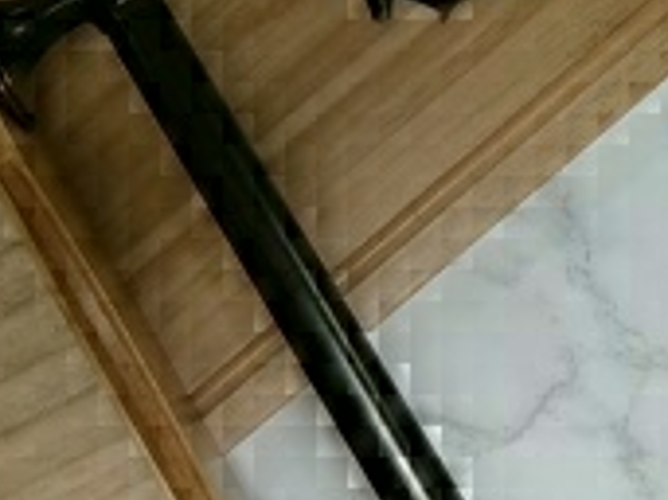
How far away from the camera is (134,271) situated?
0.429 m

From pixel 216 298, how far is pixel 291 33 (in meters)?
0.100

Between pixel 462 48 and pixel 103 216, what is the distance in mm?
142

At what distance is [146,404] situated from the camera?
33.9 centimetres

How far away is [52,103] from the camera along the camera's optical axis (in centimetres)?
43.2

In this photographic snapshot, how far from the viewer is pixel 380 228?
1.432 ft

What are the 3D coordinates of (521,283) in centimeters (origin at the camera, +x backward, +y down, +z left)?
(-44.1, 1.2, -6.6)

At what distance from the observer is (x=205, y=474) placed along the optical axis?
0.356m

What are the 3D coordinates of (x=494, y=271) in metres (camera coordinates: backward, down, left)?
(-0.441, 0.008, -0.056)

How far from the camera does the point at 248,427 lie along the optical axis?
1.423 ft

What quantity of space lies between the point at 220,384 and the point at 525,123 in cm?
14.3

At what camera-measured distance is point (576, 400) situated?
1.440 ft

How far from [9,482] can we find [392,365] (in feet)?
0.467

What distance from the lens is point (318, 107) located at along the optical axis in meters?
0.437

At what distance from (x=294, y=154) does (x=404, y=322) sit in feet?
0.235

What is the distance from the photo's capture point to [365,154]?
437 mm

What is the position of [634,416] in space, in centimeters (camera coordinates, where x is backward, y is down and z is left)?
(-43.9, 5.7, -10.3)
